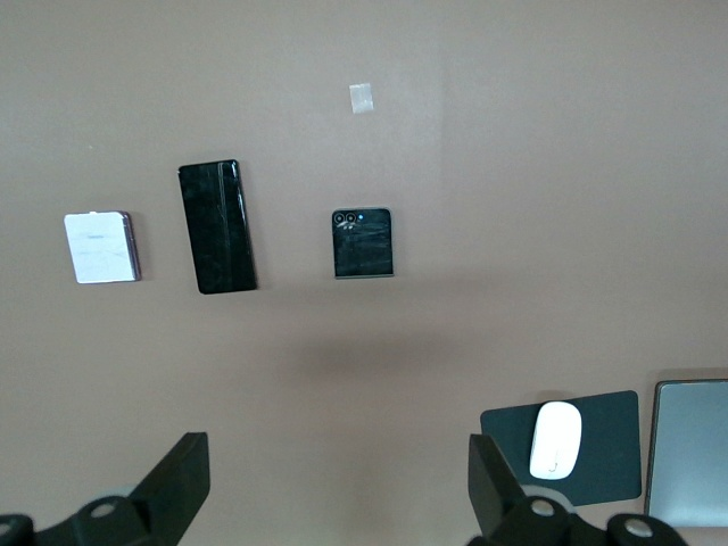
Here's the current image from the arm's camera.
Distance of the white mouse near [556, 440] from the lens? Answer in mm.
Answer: Estimated at 562 millimetres.
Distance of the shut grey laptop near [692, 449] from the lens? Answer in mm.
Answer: Estimated at 574 millimetres.
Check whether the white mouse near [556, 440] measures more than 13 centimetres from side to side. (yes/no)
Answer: no
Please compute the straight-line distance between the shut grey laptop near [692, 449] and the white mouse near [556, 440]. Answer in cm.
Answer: About 18.5 centimetres apart.
